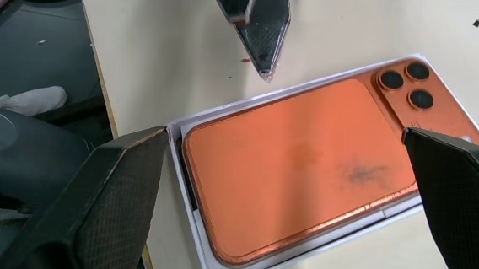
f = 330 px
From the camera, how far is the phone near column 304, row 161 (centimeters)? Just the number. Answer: 19.1
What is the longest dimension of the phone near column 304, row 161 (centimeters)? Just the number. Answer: 17.5
